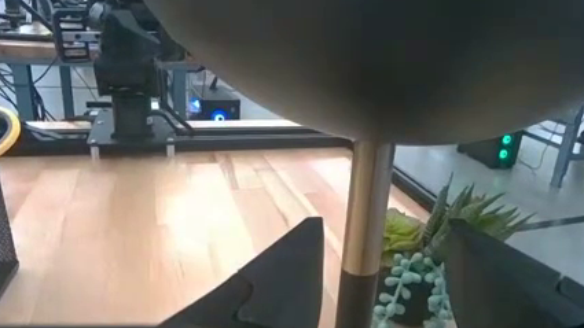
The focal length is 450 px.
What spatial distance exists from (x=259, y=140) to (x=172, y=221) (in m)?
0.299

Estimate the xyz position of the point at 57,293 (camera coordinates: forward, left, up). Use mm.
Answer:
(400, 199, -111)

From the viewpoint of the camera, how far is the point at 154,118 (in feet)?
2.611

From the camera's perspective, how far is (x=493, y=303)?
7.5 cm

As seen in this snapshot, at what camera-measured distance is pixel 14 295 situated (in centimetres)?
39.3

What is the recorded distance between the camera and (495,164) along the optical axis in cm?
327.7

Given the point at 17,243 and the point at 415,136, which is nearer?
the point at 415,136

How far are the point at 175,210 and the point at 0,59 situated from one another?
173.2cm

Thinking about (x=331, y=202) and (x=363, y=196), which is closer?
(x=363, y=196)

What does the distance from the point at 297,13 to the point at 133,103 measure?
689 mm

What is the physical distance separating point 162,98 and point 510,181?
9.419 feet

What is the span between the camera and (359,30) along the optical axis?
2.64 inches

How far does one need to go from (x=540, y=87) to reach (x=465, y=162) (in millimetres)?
3500

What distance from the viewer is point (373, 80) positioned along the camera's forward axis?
73 millimetres

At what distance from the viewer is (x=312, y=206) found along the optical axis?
1.991 ft

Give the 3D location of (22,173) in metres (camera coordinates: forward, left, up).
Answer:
(0.641, 0.359, -0.014)

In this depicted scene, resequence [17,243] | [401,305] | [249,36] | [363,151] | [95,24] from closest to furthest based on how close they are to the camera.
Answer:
[249,36] → [363,151] → [401,305] → [17,243] → [95,24]

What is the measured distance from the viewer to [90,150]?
716 mm

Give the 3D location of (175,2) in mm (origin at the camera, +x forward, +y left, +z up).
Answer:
(79, 19, 27)

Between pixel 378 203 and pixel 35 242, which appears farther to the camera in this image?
pixel 35 242

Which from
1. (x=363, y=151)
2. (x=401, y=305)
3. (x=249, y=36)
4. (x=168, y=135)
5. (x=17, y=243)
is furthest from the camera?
(x=168, y=135)

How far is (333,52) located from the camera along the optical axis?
0.233 ft

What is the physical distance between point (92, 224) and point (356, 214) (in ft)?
1.558
